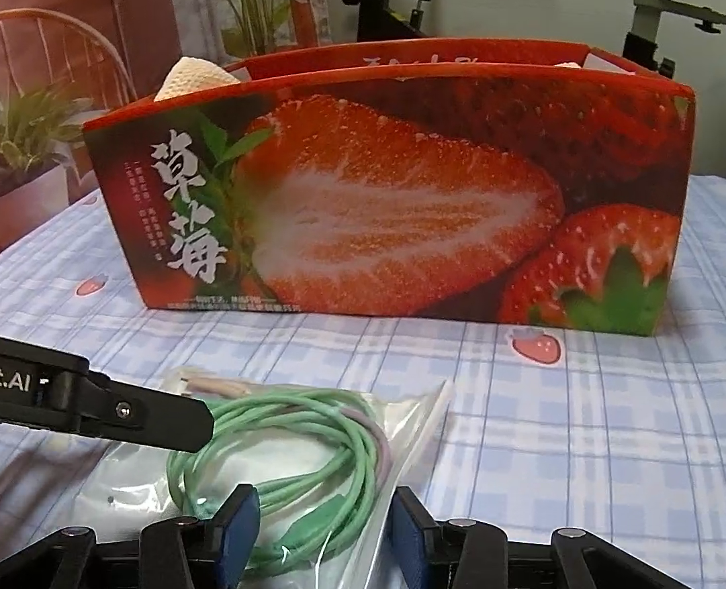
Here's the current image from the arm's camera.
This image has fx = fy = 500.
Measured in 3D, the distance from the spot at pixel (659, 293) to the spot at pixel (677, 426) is 7.1cm.
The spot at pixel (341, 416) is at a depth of 16.6cm.
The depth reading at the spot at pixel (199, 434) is 15.4cm.
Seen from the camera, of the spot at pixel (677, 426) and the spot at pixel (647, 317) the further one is the spot at pixel (647, 317).
